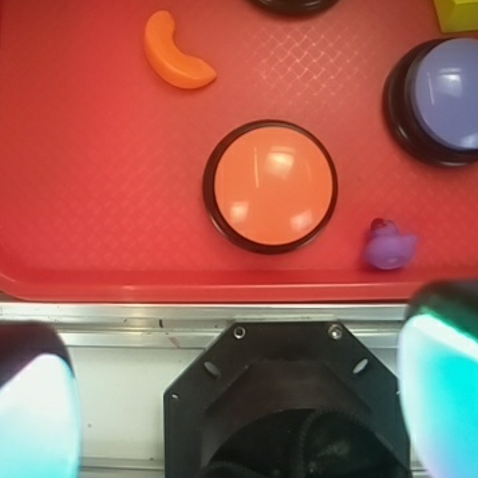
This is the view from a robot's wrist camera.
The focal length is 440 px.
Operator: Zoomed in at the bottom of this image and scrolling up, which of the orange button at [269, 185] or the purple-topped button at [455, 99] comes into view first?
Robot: the orange button
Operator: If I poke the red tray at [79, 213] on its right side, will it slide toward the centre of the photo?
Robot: no
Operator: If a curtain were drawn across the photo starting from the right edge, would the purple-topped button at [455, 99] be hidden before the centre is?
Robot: yes
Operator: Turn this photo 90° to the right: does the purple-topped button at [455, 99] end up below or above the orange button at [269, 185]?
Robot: below
